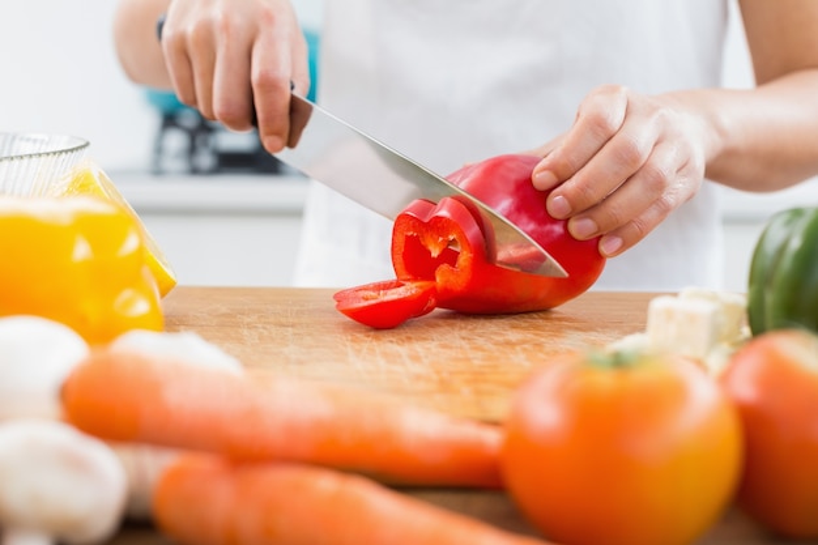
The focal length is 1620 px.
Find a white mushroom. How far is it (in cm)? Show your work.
Position in the image: (175, 348)
Edges: (114, 339), (241, 363)
Size in the image = sqrt((241 - 114)^2 + (363 - 339)^2) = 129 px
Physical size: about 4.9 cm
Distance = focal length * physical size / size in the image = 1620 * 4.9 / 129 = 61.5 cm
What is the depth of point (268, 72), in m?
0.89
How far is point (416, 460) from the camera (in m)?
0.60
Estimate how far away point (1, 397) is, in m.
0.60
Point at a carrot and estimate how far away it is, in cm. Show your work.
Position in the image: (277, 421)
Edges: (65, 386), (497, 456)
Size in the image = sqrt((497 - 65)^2 + (456 - 386)^2) = 438 px
Physical size: about 15.7 cm
Distance = focal length * physical size / size in the image = 1620 * 15.7 / 438 = 58.1 cm
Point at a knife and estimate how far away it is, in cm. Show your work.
Position in the image: (391, 178)
Edges: (156, 33), (563, 272)
Size in the image = sqrt((563 - 156)^2 + (272 - 33)^2) = 472 px
Physical size: about 26.1 cm
Distance = focal length * physical size / size in the image = 1620 * 26.1 / 472 = 89.6 cm
